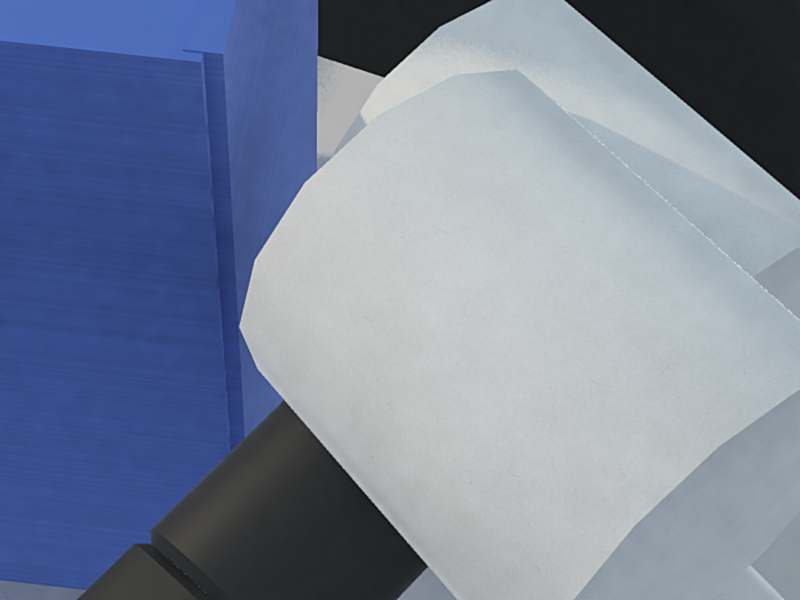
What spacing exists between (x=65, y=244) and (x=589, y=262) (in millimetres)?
211

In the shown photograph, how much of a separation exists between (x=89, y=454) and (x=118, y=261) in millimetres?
123

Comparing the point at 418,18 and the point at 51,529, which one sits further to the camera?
the point at 418,18

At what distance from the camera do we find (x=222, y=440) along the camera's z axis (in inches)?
23.25

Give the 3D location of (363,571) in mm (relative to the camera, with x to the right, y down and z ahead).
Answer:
(-9, 69, 411)

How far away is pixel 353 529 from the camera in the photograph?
0.41m

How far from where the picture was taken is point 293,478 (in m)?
0.41

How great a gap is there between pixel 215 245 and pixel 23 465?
167 millimetres

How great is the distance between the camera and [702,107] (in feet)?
4.21

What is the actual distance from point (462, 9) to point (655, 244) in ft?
3.18

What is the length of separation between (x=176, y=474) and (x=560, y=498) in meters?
0.30

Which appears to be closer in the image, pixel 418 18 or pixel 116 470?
pixel 116 470

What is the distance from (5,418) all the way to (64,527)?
8.0 cm

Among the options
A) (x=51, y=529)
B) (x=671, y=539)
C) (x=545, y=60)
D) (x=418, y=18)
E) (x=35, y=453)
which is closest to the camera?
(x=671, y=539)

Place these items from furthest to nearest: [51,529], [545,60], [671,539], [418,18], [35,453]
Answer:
[418,18] > [51,529] > [35,453] > [545,60] > [671,539]

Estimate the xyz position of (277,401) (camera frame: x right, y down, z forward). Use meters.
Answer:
(-0.054, 0.044, 0.706)

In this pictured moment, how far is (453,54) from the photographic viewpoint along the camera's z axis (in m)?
0.44

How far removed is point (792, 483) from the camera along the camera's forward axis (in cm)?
38.9

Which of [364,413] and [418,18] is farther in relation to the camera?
[418,18]

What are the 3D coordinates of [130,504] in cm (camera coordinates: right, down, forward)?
(-10.6, 8.1, 63.6)

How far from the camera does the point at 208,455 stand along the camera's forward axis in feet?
1.97

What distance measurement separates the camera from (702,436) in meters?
0.33

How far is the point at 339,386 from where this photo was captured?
0.38 m
